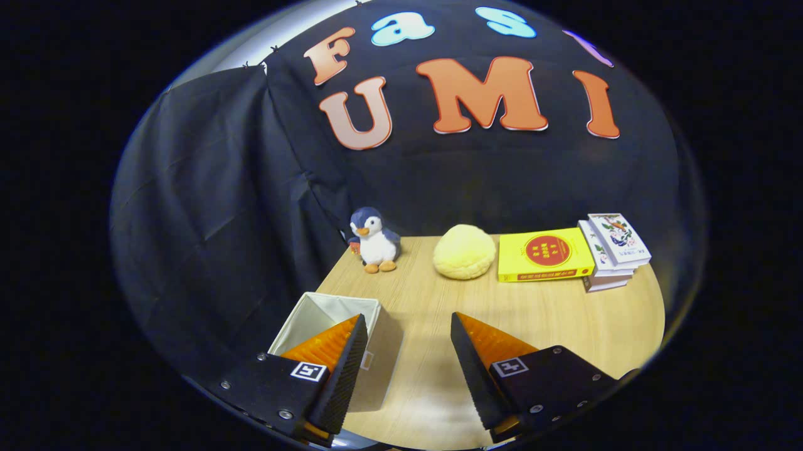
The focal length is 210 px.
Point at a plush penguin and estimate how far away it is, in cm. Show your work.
Pixel: (374, 241)
Endpoints: (359, 246), (394, 231)
Span in pixels = sqrt((394 - 359)**2 + (246 - 231)**2) = 38 px
Real span ~ 12.4 cm
Depth = focal length * real span / span in pixels = 210 * 12.4 / 38 = 68.5 cm
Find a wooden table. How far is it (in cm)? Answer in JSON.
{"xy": [552, 313], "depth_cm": 35.7}
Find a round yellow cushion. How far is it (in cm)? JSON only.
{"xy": [465, 252], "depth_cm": 49.2}
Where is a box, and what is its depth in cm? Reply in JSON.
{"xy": [319, 313], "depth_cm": 42.8}
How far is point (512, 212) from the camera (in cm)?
65.5
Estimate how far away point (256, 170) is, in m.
0.73
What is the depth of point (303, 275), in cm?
97.9
